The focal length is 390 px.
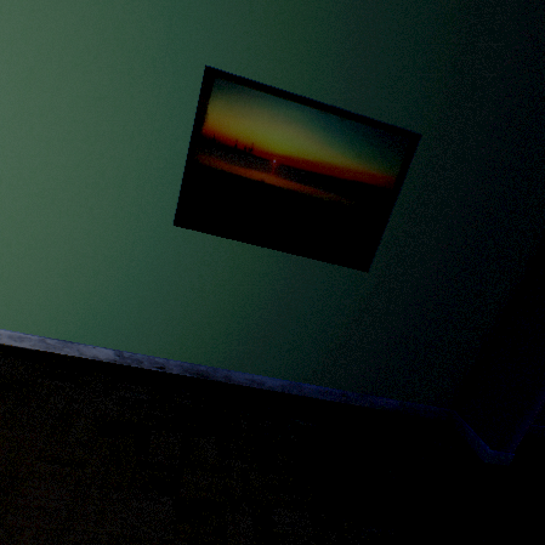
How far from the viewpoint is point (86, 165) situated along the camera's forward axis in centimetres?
245

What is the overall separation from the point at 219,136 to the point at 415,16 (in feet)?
4.53

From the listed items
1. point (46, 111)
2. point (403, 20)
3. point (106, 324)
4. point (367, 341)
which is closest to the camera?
point (46, 111)

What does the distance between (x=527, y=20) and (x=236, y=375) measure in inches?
121

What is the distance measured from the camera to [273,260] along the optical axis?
2.84m

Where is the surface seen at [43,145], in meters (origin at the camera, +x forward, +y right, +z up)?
(2.37, -1.43, 0.78)

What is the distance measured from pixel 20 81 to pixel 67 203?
0.72 metres

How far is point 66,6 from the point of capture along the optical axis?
2191 mm

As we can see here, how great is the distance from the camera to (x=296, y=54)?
2468 mm

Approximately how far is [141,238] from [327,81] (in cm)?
157

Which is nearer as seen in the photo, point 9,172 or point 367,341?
point 9,172

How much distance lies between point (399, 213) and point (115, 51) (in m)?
2.11

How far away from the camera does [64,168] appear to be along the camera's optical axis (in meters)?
2.43

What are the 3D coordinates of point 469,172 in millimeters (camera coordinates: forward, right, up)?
(2883, 1363, 684)

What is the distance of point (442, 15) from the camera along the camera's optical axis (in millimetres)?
2544

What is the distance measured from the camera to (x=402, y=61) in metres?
2.58

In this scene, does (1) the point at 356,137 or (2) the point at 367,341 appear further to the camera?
(2) the point at 367,341

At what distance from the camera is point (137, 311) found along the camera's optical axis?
2.79 m

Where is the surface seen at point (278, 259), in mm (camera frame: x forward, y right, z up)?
(2846, 33, 87)

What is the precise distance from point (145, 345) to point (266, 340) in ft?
3.08

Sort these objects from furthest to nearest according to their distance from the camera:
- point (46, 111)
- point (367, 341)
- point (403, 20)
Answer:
point (367, 341), point (403, 20), point (46, 111)

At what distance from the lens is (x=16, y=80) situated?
7.38 feet

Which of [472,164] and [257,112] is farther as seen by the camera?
[472,164]
